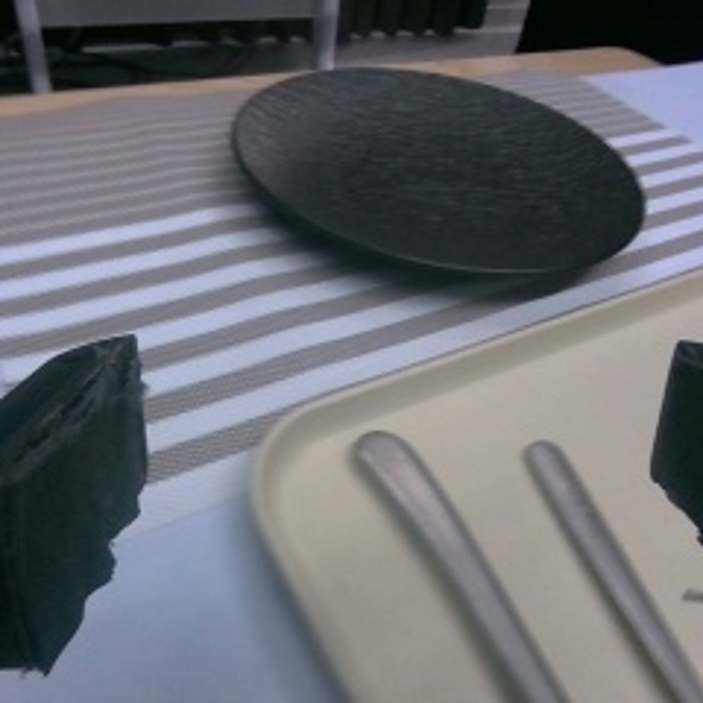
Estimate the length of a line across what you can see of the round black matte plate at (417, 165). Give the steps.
Real size ≈ 20.1 cm
Opposite edges: (236, 130), (644, 212)
Size in the image = √((644 − 236)² + (212 − 130)²) = 416 px
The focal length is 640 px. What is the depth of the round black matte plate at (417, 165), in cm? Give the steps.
Distance from the camera = focal length × real size / size in the image = 640 × 20.1 / 416 = 30.9 cm
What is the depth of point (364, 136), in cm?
35.5
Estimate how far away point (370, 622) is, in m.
0.164
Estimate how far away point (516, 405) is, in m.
0.227
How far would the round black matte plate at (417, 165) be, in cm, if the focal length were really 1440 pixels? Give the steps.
Distance from the camera = focal length × real size / size in the image = 1440 × 20.1 / 416 = 69.6 cm
